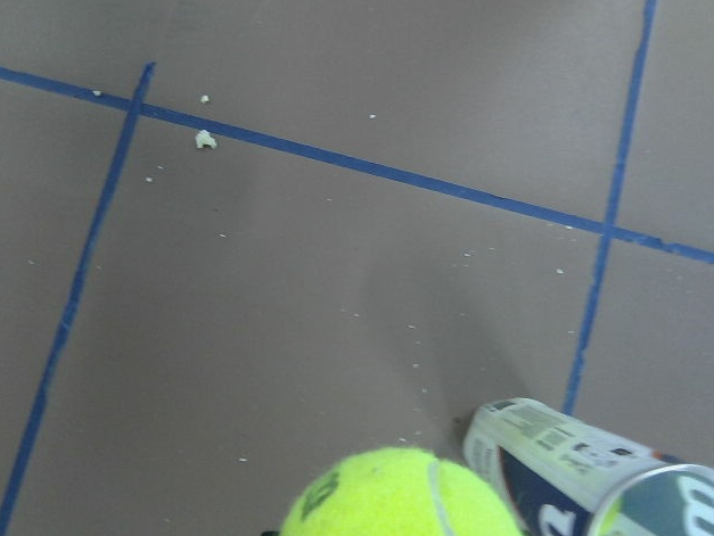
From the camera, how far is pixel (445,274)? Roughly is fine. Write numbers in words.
forty-three centimetres
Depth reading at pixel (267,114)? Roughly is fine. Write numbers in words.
forty-three centimetres
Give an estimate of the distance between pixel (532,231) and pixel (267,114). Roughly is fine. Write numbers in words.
twenty-four centimetres
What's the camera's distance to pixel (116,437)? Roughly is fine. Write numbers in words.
forty centimetres
